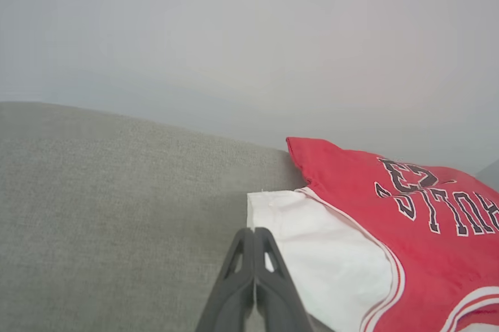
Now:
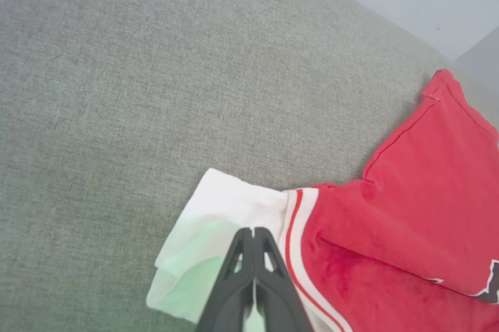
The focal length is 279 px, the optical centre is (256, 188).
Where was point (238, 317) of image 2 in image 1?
on the gripper
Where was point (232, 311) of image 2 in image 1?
on the gripper
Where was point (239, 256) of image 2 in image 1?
on the gripper
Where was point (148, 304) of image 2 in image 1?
out of view
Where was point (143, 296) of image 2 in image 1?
out of view
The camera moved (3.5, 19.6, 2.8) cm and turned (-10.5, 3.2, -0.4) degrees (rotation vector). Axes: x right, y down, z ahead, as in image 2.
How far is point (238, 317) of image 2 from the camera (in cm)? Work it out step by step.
Match in image 1: it moves with the camera, so can't triangulate
Depth by eye ≈ 6.7 cm
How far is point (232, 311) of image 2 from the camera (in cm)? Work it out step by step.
Match in image 1: it moves with the camera, so can't triangulate
Depth by eye ≈ 6.7 cm
